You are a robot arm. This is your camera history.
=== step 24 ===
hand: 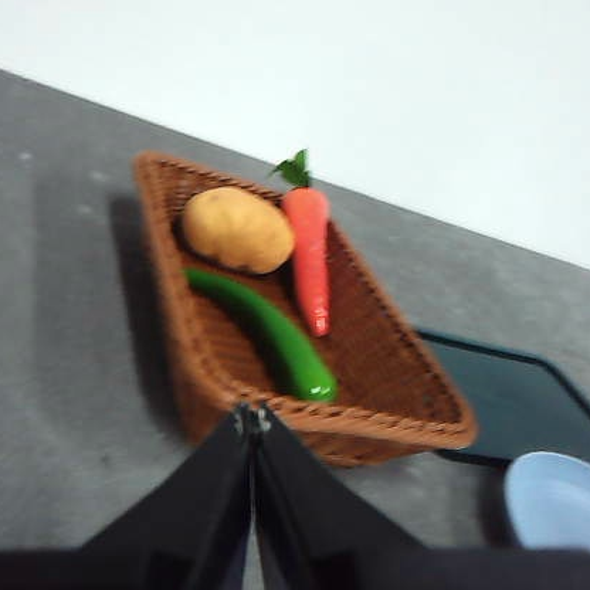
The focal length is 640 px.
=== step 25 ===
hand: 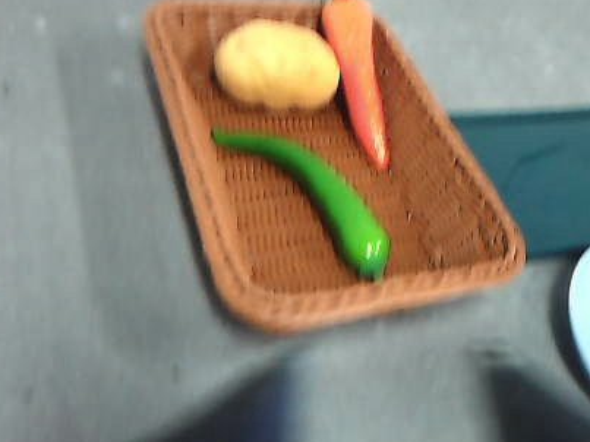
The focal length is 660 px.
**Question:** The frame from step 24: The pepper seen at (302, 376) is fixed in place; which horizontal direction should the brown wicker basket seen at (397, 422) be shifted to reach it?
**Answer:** left

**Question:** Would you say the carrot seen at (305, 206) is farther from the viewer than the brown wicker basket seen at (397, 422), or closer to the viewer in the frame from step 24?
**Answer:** farther

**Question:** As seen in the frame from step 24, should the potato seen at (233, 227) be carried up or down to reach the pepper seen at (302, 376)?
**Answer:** down

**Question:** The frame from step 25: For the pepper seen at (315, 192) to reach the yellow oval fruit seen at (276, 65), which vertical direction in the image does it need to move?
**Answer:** up

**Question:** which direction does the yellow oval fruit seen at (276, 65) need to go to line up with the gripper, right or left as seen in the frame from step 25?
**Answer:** right

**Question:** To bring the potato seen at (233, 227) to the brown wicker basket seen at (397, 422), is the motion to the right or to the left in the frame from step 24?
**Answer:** right

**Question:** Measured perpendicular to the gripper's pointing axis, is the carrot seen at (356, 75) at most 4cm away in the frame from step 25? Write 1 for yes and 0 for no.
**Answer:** 1

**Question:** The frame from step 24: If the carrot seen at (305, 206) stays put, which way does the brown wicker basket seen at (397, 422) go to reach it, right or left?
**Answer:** left

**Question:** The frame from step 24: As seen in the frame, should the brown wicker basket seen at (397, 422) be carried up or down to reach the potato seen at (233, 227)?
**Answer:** up

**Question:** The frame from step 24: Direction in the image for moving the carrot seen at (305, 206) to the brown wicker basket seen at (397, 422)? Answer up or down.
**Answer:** down

